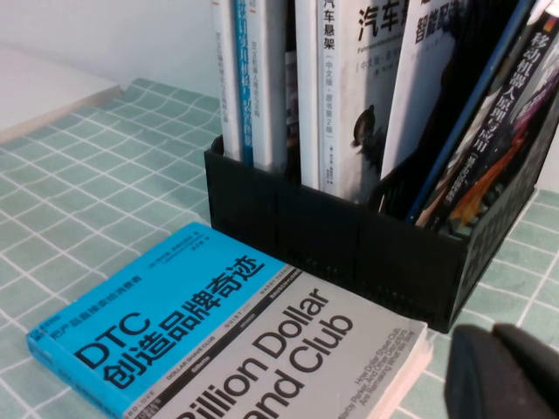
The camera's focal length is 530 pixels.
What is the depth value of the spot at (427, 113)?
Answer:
Around 454 millimetres.
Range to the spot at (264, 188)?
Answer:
Around 437 millimetres.
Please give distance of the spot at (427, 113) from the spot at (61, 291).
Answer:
Around 345 millimetres.
